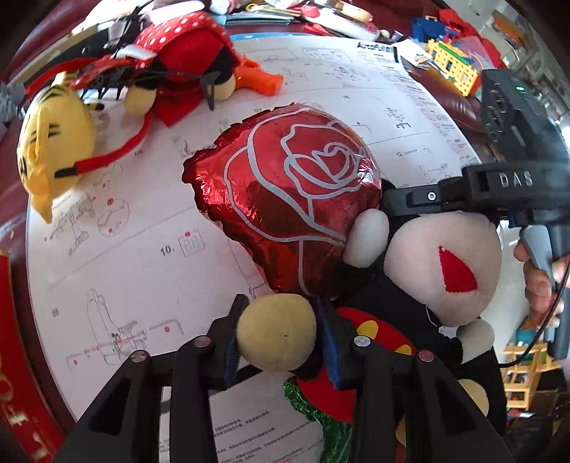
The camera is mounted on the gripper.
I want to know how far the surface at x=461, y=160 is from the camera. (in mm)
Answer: ~270 millimeters.
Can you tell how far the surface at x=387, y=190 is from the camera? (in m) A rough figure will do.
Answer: ~0.13 meters.
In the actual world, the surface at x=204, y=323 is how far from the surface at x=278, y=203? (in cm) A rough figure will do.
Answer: ~9 centimeters.
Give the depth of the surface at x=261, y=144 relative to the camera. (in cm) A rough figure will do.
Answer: ~11 centimeters.
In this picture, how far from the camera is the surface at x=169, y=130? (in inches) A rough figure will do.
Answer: ~7 inches.
